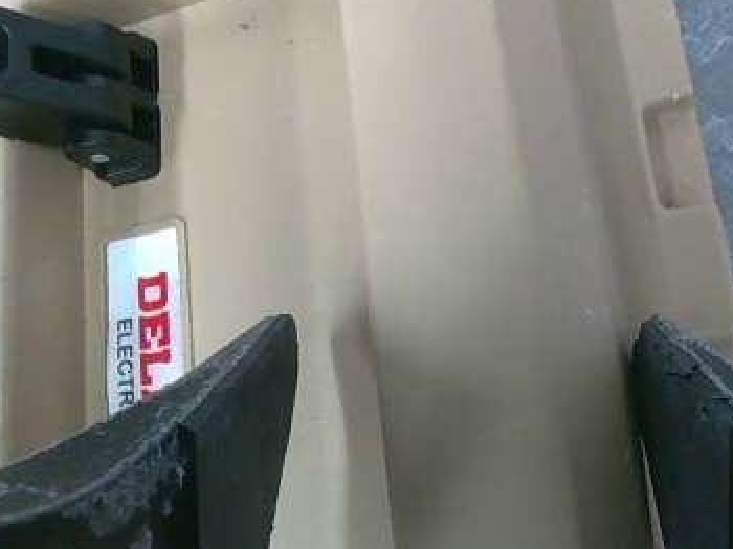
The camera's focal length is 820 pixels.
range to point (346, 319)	16.6 cm
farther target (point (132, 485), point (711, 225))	point (711, 225)
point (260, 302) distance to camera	17.7 cm
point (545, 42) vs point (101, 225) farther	point (101, 225)
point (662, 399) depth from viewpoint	12.5 cm
